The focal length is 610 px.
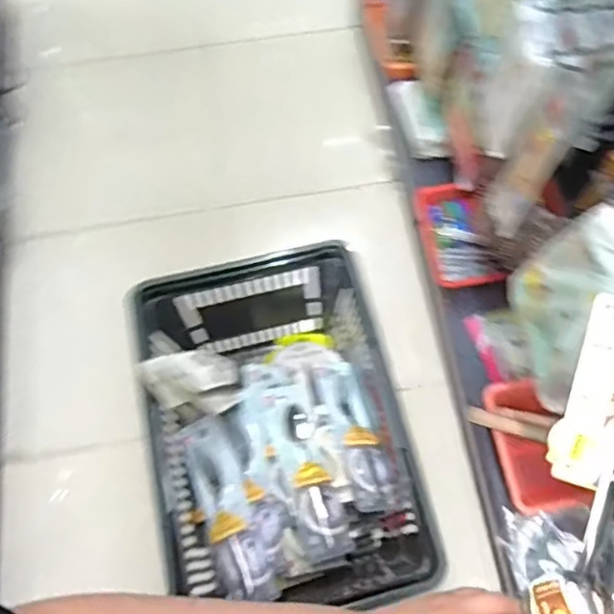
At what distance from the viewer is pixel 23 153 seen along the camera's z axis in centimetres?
191.1

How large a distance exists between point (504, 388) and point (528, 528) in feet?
0.938

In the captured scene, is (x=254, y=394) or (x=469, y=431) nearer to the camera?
(x=254, y=394)

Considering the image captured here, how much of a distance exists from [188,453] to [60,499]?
3.307ft

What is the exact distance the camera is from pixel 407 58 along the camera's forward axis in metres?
1.657

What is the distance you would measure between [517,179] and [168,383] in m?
0.666

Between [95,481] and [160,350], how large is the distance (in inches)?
39.73

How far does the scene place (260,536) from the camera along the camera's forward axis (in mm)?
806

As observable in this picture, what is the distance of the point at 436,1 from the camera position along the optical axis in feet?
4.142

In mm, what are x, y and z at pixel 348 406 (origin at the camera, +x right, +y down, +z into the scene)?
(65, 154, 939)

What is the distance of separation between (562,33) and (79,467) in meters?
1.570

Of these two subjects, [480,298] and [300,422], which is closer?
[300,422]

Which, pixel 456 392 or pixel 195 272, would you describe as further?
pixel 456 392

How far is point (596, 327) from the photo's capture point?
453mm

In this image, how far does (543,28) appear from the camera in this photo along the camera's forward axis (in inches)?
34.17

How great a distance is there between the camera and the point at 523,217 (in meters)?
1.015

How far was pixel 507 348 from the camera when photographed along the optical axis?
4.442 feet

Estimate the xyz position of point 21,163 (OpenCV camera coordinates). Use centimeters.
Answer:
(-85.4, -43.3, 189.3)

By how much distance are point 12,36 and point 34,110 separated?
244 mm

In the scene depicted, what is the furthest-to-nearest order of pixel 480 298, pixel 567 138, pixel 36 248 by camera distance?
pixel 36 248 → pixel 480 298 → pixel 567 138

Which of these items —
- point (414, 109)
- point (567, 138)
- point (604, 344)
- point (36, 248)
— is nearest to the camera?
point (604, 344)

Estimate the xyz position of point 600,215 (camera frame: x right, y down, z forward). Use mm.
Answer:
(379, -118, 752)

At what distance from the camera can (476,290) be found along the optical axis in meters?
1.402
